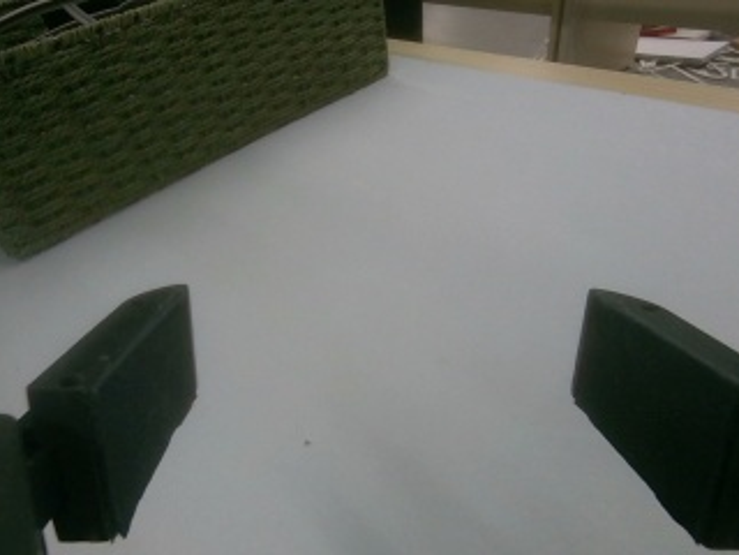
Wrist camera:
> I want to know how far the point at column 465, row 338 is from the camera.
24.0 cm.
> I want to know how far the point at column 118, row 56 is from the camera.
32.5 cm.
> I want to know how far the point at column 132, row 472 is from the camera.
7.2 cm.
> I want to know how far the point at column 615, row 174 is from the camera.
32.8 cm.
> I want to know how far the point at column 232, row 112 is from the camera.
40.0 cm.
